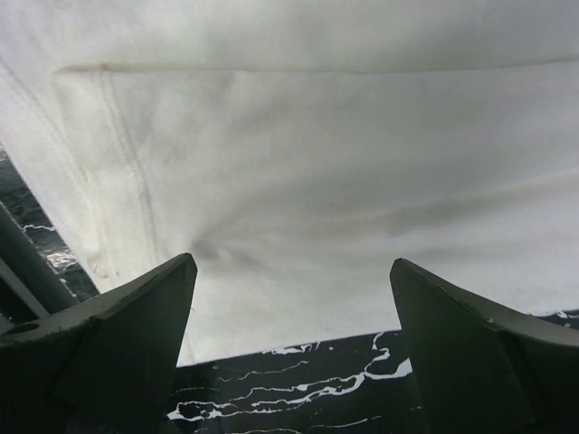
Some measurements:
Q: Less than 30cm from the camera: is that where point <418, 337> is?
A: Yes
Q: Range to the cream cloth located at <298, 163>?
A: 14.4cm
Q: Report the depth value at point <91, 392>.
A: 7.5cm
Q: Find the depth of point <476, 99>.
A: 13.5cm
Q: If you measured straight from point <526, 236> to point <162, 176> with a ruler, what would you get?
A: 16.8cm
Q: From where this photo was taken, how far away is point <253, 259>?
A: 16.9cm
